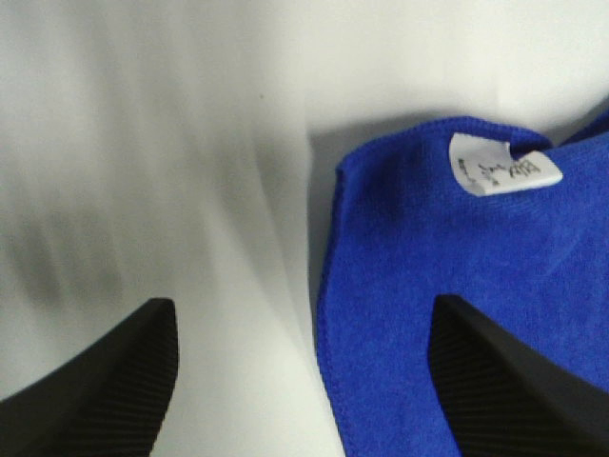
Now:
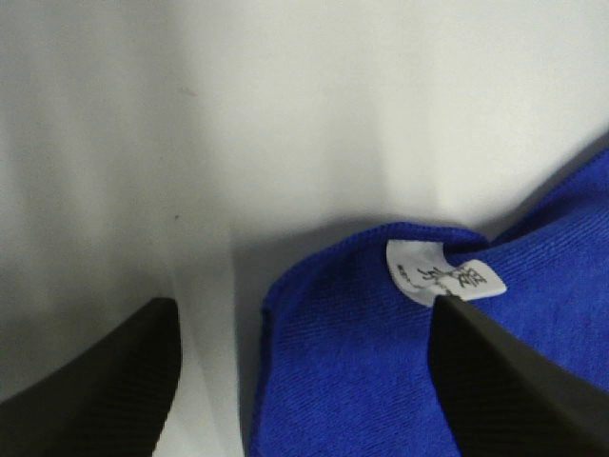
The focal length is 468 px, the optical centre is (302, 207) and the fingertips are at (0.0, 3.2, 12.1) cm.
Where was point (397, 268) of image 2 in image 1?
[457, 161]
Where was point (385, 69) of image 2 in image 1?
out of view
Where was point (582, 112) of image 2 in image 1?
out of view
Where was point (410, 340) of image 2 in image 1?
[468, 228]
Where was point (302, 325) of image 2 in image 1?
[368, 207]
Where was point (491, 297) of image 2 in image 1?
[543, 187]
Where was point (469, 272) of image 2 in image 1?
[523, 164]
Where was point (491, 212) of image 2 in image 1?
[558, 116]
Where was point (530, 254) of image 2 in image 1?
[594, 153]
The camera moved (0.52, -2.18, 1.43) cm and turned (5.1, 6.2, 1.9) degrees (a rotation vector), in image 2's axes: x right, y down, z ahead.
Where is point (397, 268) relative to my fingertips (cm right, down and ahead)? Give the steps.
In image 1: (457, 161)
Lens distortion: small
Without the rotation = (457, 161) rotated by (-5.1, -6.2, -1.9) degrees = (401, 199)
Disparity in y = 199 - 268 = -69 px
Pixels from centre = 199 - 207 = -8 px
Depth = (focal length · move down - pixels from centre · move ahead) / disparity = (468 · (-2.18) - (-8) · 1.43) / (-69) = (-1020.24 - (-11.44)) / (-69) = -1008.8 / (-69) = 14.6 cm
Right of the camera = (x - centre x) · depth / focal length = (397 - 302) · 14.6 / 468 = 3.0 cm
Down from the camera = (y - centre y) · depth / focal length = (268 - 207) · 14.6 / 468 = 1.9 cm
From the fingertips = (right, down, depth) - fingertips = (3.0, 1.9, 14.6) - (0.0, 3.2, 12.1) = (3.0, -1.3, 2.5) cm
If I closed now, would that point be between the fingertips? no
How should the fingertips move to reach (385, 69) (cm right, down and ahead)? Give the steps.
In image 1: out of view, so can't triangulate
Estimated depth ≈ 14.0 cm
Right of the camera = (x - centre x) · depth / focal length = (385 - 302) · 14.0 / 468 = 2.5 cm
Down from the camera = (y - centre y) · depth / focal length = (69 - 207) · 14.0 / 468 = -4.1 cm
From the fingertips = (right, down, depth) - fingertips = (2.5, -4.1, 14.0) - (0.0, 3.2, 12.1) = (2.5, -7.3, 1.9) cm
If I closed now, would that point be between the fingertips? no
